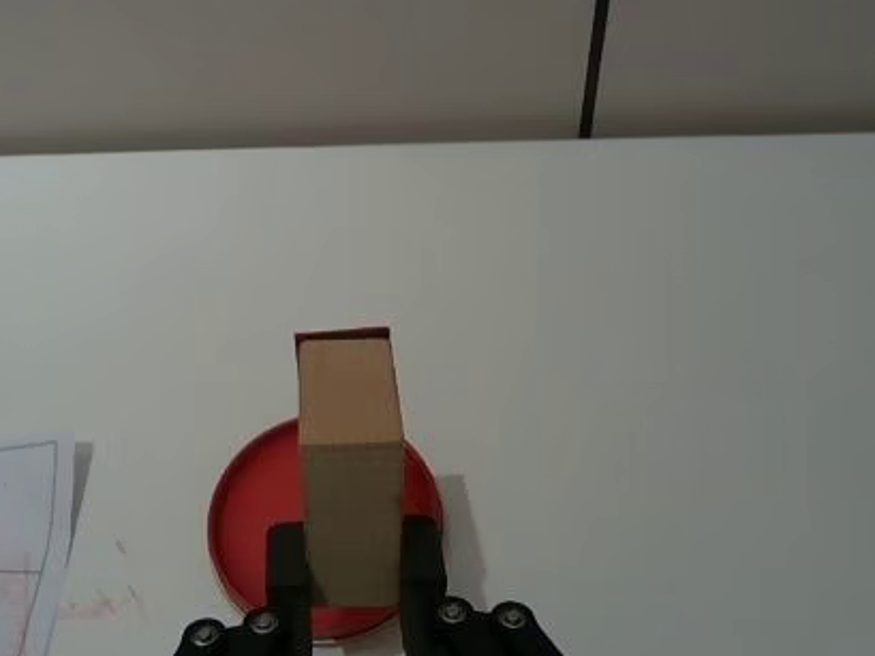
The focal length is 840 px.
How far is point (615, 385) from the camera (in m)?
0.275
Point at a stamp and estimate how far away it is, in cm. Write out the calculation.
Pixel: (349, 469)
Edges: (302, 474), (404, 468)
Size in the image = √((404 − 302)² + (474 − 468)²) = 102 px
Actual size ≈ 1.9 cm
Distance from the camera = focal length × actual size / size in the image = 840 × 1.9 / 102 = 15.6 cm
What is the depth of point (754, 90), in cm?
32.0
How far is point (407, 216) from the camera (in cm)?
32.2
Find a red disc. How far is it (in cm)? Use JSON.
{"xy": [247, 522], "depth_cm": 23.9}
